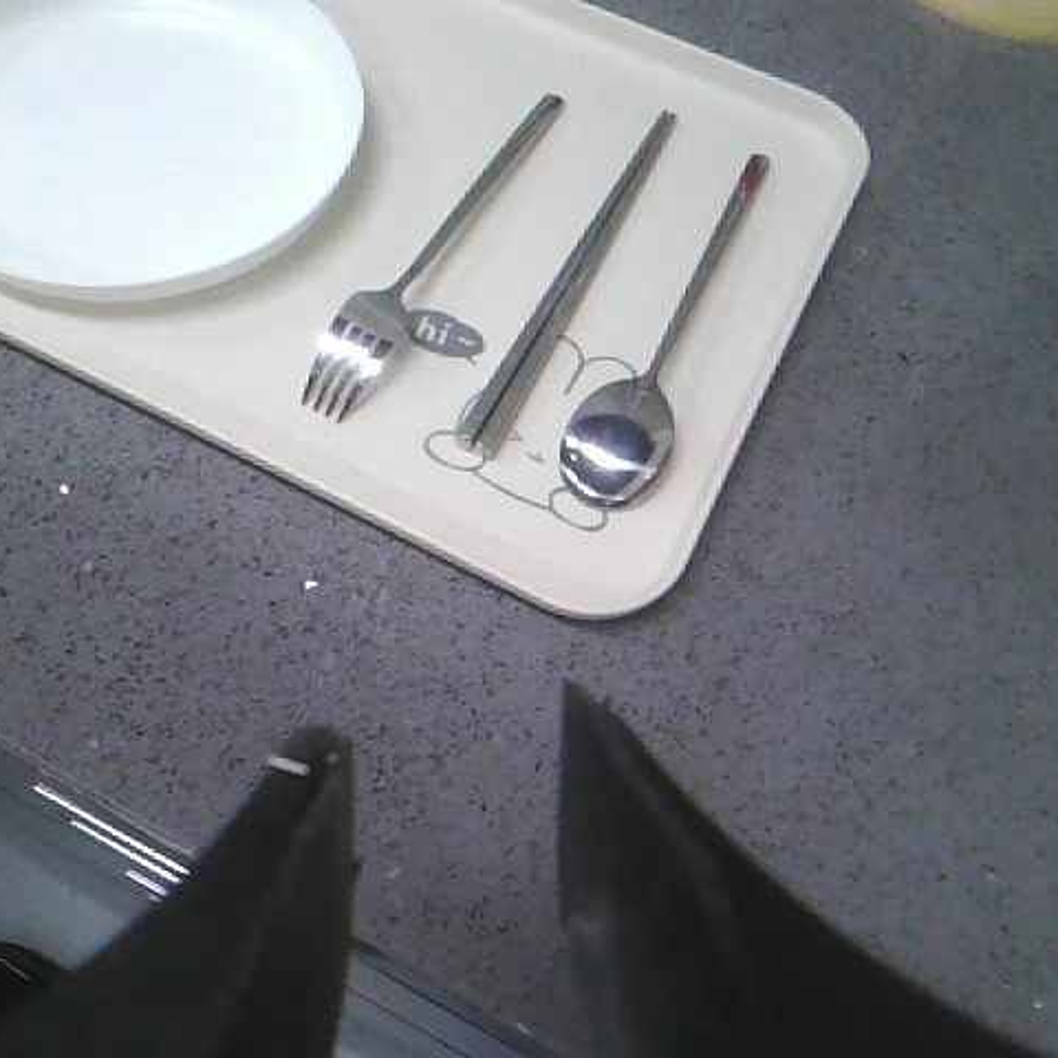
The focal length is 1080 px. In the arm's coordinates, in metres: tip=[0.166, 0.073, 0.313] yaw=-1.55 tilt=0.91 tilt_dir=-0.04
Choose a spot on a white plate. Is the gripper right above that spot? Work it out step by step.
White plate: pixel (87, 148)
Where the gripper would land: (414, 1025)
Offset right in the image ≈ -0.127 m
Offset up in the image ≈ 0.307 m
Image right, in the arm's axes = (cos(yaw), sin(yaw)) = (cos(-1.55), sin(-1.55)) = (0.021, -1.000)
Image up, in the arm's axes = (-sin(yaw), cos(yaw)) = (1.000, 0.021)
Move = offset right · image right + offset up · image up = -0.127 · (0.021, -1.000) + 0.307 · (1.000, 0.021) = (0.304, 0.133) m
New position = tip + move = (0.166, 0.073) + (0.304, 0.133) = (0.470, 0.206) m
Distance to move = √(0.304² + 0.133²) = 0.332 m
Lined up (within 0.02 m)? 0.332 ≥ 0.02, so no
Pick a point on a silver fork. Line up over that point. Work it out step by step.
Silver fork: pixel (366, 329)
Where the gripper would land: (414, 1025)
Offset right in the image ≈ -0.017 m
Offset up in the image ≈ 0.216 m
Image right, in the arm's axes = (cos(yaw), sin(yaw)) = (cos(-1.55), sin(-1.55)) = (0.021, -1.000)
Image up, in the arm's axes = (-sin(yaw), cos(yaw)) = (1.000, 0.021)
Move = offset right · image right + offset up · image up = -0.017 · (0.021, -1.000) + 0.216 · (1.000, 0.021) = (0.216, 0.022) m
New position = tip + move = (0.166, 0.073) + (0.216, 0.022) = (0.382, 0.095) m
Distance to move = √(0.216² + 0.022²) = 0.217 m
Already lined up (within 0.02 m)? 0.217 ≥ 0.02, so no
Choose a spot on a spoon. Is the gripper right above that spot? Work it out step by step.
Spoon: pixel (616, 446)
Where the gripper would land: (414, 1025)
Offset right in the image ≈ 0.069 m
Offset up in the image ≈ 0.175 m
Image right, in the arm's axes = (cos(yaw), sin(yaw)) = (cos(-1.55), sin(-1.55)) = (0.021, -1.000)
Image up, in the arm's axes = (-sin(yaw), cos(yaw)) = (1.000, 0.021)
Move = offset right · image right + offset up · image up = 0.069 · (0.021, -1.000) + 0.175 · (1.000, 0.021) = (0.176, -0.065) m
New position = tip + move = (0.166, 0.073) + (0.176, -0.065) = (0.342, 0.008) m
Distance to move = √(0.176² + (-0.065)²) = 0.188 m
Lined up (within 0.02 m)? 0.188 ≥ 0.02, so no
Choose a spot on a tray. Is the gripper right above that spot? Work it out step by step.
Tray: pixel (214, 362)
Where the gripper would land: (414, 1025)
Offset right in the image ≈ -0.070 m
Offset up in the image ≈ 0.209 m
Image right, in the arm's axes = (cos(yaw), sin(yaw)) = (cos(-1.55), sin(-1.55)) = (0.021, -1.000)
Image up, in the arm's axes = (-sin(yaw), cos(yaw)) = (1.000, 0.021)
Move = offset right · image right + offset up · image up = -0.070 · (0.021, -1.000) + 0.209 · (1.000, 0.021) = (0.208, 0.074) m
New position = tip + move = (0.166, 0.073) + (0.208, 0.074) = (0.374, 0.147) m
Distance to move = √(0.208² + 0.074²) = 0.221 m
Lined up (within 0.02 m)? 0.221 ≥ 0.02, so no
